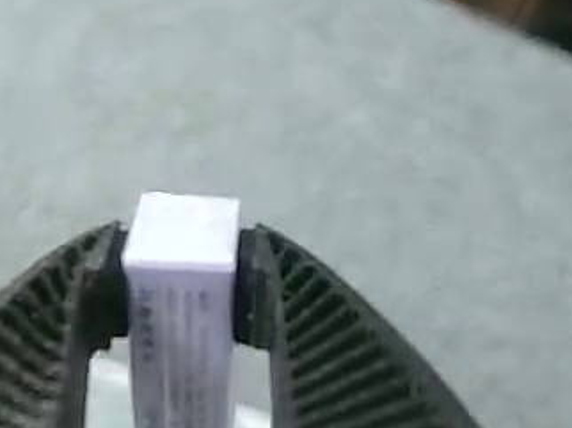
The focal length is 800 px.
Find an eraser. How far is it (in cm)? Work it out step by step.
Location: (180, 418)
Opposite edges: (130, 363), (231, 366)
Span in the image = sqrt((231 - 130)^2 + (366 - 363)^2) = 101 px
Real span: about 1.7 cm
Distance from the camera = focal length * real span / span in the image = 800 * 1.7 / 101 = 13.5 cm
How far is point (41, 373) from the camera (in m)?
0.10
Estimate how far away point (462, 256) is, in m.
0.39
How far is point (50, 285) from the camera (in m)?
0.11
